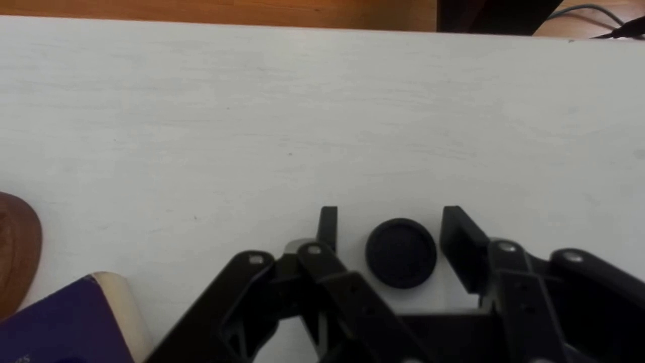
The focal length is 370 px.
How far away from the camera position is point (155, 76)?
0.189m

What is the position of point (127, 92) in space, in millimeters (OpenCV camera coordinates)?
(-99, -46, 187)

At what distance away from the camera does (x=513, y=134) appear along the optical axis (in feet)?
0.611

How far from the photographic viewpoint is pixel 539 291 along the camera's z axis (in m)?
0.095

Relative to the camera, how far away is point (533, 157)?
0.602 ft

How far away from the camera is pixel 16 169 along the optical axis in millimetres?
176

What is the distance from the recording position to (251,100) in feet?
0.614

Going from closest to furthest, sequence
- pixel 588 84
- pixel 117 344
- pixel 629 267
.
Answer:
pixel 117 344 < pixel 629 267 < pixel 588 84

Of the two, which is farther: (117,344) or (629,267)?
(629,267)

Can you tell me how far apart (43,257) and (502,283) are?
0.187m

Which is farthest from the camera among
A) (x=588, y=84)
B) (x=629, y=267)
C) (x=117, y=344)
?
(x=588, y=84)

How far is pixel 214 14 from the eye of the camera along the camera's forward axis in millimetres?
921

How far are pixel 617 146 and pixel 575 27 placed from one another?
989 mm

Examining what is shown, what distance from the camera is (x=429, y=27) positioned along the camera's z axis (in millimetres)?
916

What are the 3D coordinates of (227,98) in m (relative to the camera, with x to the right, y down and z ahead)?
(-0.049, -0.043, 0.187)

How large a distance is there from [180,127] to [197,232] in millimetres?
53

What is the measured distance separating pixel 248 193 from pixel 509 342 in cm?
12.7

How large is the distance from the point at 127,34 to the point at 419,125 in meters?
0.159

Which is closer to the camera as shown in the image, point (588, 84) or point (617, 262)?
point (617, 262)

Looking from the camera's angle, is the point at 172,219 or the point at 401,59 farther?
the point at 401,59

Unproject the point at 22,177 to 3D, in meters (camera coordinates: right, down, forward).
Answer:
(-0.143, -0.003, 0.175)

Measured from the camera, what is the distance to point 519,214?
0.177 meters

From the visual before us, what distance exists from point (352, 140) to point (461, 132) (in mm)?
55
